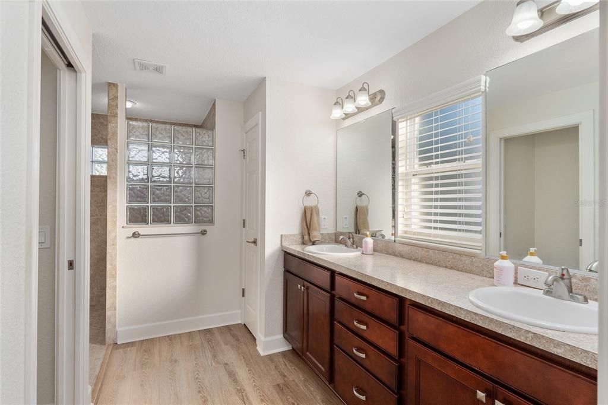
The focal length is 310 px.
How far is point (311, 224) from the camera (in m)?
2.668
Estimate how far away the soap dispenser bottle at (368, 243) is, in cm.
228.3
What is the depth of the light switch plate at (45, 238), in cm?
161.8
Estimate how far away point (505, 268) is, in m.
1.391
